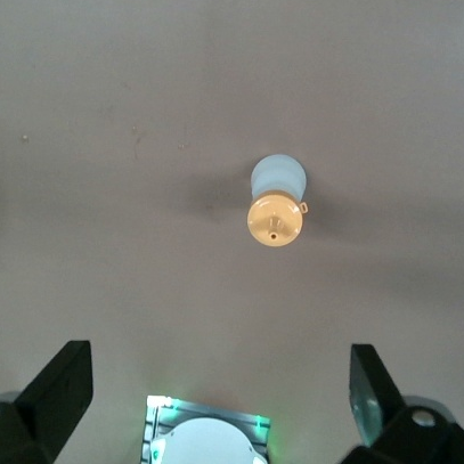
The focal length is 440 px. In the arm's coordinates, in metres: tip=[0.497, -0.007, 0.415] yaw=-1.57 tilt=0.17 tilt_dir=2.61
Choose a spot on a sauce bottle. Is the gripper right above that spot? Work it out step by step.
Sauce bottle: pixel (277, 201)
Going straight down, the gripper lands at: (268, 156)
Error right in the picture ≈ 0.015 m
Error up in the picture ≈ -0.015 m
Picture right, in the arm's axes = (cos(yaw), sin(yaw)) = (cos(-1.57), sin(-1.57)) = (0.001, -1.000)
Picture up, in the arm's axes = (-sin(yaw), cos(yaw)) = (1.000, 0.001)
Move = error right × picture right + error up × picture up = 0.015 × (0.001, -1.000) + (-0.015) × (1.000, 0.001) = (-0.015, -0.015) m
New position = tip + move = (0.497, -0.007) + (-0.015, -0.015) = (0.482, -0.022) m
Length of the move = √((-0.015)² + (-0.015)²) = 0.021 m
Lined up (within 0.02 m)? 0.021 ≥ 0.02, so no
